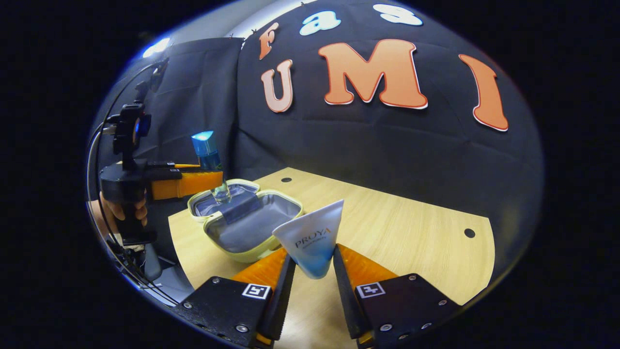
Input: Compare the point at [428, 197] with the light wooden table seen at [411, 227]: which one is closer to the camera? Tell me briefly.
Output: It's the light wooden table seen at [411, 227].
Input: Which sits further from the lens, the point at [403, 258] or the case seen at [252, 225]? Tell me briefly.
Output: The case seen at [252, 225] is deeper.
Input: Estimate the extra distance from the camera to the point at [333, 133] compared with the point at [353, 67]. Use millimeters. Tell me briefly.
Output: That's about 200 mm.
Input: Tell me which of the point at [280, 283] and the point at [315, 118] sits nearer to the lens. Tell me briefly.
Output: That's the point at [280, 283].
Input: Say the depth of the point at [389, 124]. Use millimeters. Tell me briefly.
Output: 422 mm or so.
